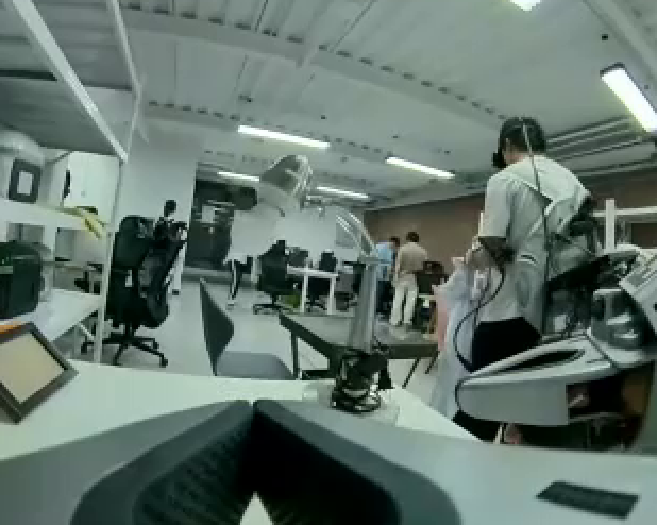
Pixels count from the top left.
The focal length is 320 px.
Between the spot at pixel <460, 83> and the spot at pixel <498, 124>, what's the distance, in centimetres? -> 94.4 cm
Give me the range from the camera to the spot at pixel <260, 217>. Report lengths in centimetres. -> 33.1 cm
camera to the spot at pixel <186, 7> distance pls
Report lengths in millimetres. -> 1976 mm
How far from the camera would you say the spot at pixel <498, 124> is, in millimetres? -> 3662 mm
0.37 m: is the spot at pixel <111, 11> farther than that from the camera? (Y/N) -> Y
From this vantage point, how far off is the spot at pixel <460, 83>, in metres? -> 3.053 m
